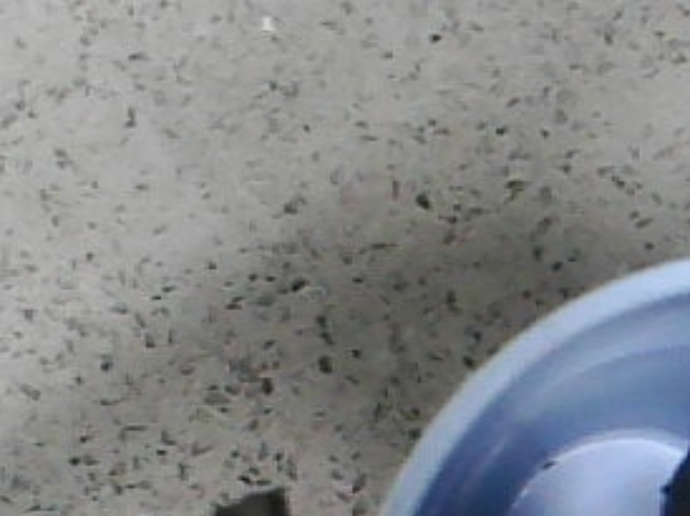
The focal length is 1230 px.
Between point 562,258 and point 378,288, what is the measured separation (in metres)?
0.03

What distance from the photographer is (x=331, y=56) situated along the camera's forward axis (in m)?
0.22

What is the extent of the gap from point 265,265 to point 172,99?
0.03m

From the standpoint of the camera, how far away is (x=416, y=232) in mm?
216

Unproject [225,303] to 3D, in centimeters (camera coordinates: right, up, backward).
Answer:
(-2.0, -0.8, -21.8)

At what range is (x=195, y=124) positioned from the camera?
22.4 cm

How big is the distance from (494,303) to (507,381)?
107mm

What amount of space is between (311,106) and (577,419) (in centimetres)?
7.4

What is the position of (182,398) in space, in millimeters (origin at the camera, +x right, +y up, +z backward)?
(-27, -24, -216)

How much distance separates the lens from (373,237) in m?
0.22

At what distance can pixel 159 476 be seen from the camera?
0.703 ft

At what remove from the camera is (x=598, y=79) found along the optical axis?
0.22m

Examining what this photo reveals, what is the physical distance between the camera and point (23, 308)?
22.2 cm

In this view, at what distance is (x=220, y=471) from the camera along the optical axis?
21.3 cm

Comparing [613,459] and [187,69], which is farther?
[187,69]

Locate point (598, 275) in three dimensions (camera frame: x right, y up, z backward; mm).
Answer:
(44, -3, -211)

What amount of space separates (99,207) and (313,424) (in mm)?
53

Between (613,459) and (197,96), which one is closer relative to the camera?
(613,459)

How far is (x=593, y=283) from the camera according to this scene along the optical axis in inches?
8.32

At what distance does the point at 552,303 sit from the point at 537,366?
0.341 ft
